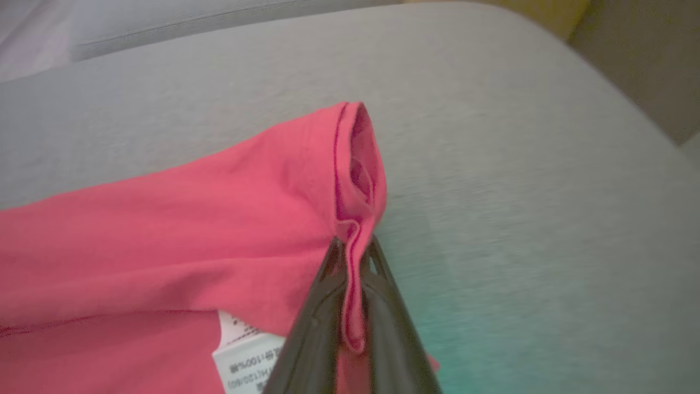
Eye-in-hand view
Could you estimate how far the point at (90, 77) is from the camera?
0.233 metres
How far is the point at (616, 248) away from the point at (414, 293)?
0.115 metres
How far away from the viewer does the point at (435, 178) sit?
0.161 metres
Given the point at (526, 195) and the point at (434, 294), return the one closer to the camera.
the point at (434, 294)
